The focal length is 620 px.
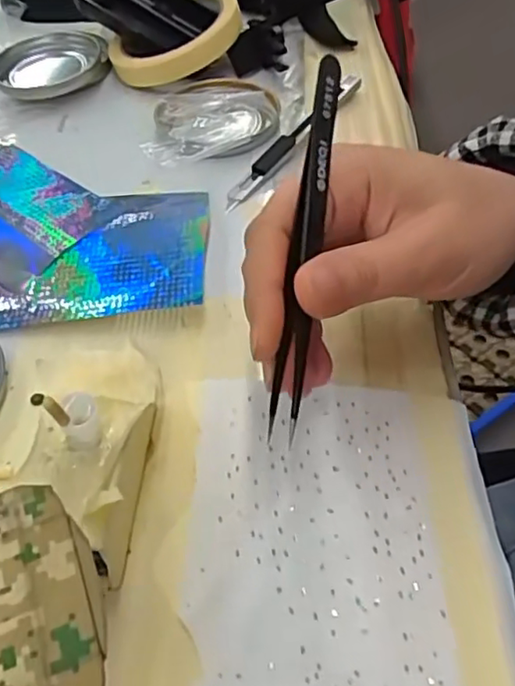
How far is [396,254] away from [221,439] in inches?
3.90

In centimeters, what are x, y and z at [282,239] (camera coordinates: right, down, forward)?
(0.8, -3.5, 20.9)

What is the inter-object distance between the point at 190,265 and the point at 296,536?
0.139 metres

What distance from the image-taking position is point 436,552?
0.717ft

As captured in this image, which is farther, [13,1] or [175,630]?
[13,1]

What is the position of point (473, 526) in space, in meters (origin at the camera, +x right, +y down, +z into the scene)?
(0.074, 0.064, 0.224)

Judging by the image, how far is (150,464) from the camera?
240 millimetres

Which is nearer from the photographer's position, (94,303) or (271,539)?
(271,539)

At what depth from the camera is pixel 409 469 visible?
0.785 ft

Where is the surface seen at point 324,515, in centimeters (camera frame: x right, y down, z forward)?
(2.4, 6.2, 22.8)

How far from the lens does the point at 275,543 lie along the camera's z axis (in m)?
0.221

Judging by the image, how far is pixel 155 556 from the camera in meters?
0.216

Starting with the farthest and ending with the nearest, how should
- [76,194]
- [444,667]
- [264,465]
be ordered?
[76,194] → [264,465] → [444,667]

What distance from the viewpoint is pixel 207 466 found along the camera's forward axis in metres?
0.241

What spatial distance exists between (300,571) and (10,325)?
172 millimetres

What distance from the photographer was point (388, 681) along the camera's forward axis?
0.194 metres

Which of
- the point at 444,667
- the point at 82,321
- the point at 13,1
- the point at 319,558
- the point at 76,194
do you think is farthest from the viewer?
the point at 13,1

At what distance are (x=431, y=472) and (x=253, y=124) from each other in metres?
0.256

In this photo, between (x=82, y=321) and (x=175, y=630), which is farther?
(x=82, y=321)

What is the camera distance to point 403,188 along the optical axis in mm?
221

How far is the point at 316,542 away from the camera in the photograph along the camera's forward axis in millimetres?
222

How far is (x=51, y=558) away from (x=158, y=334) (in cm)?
16.6

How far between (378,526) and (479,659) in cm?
4.9
